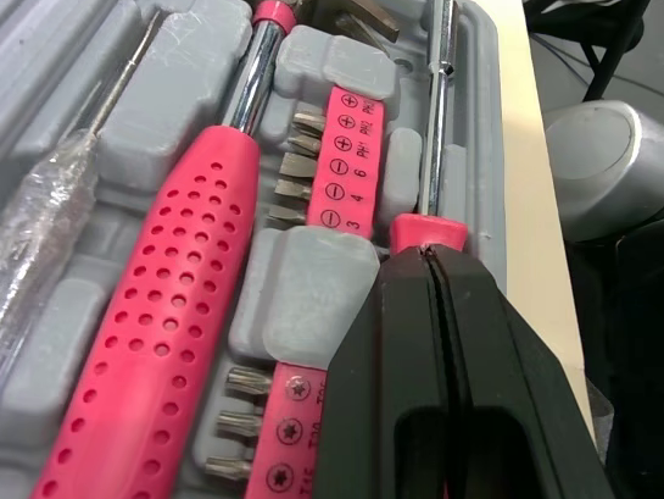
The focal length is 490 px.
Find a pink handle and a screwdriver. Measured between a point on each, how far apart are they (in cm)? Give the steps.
Pink handle: at (117, 452), depth ≈ 7.8 cm
Screwdriver: at (420, 229), depth ≈ 11.4 cm
Difference across the image ≈ 6.2 cm
Depth difference = 11.4 − 7.8 = 3.6 cm
Distance = √(difference across the image² + depth difference²) = √(6.2² + 3.6²) = 7.2 cm
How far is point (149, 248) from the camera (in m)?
0.097
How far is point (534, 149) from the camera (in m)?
0.163
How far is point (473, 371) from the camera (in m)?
0.061
